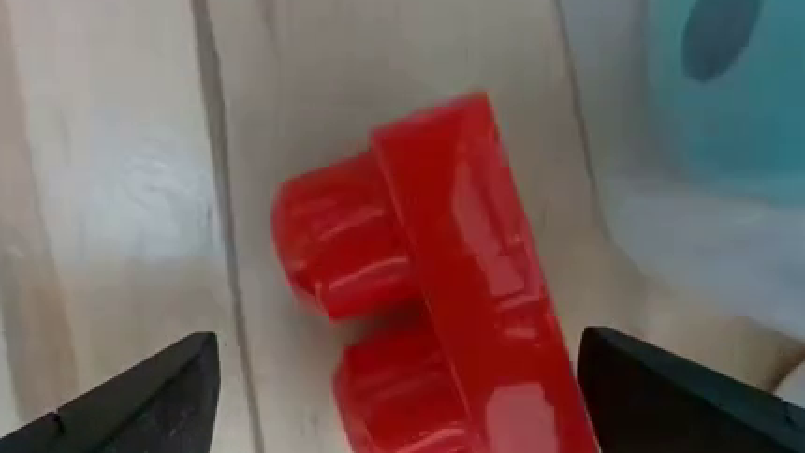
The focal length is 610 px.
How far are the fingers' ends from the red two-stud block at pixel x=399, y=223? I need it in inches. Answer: 1.1 inches.
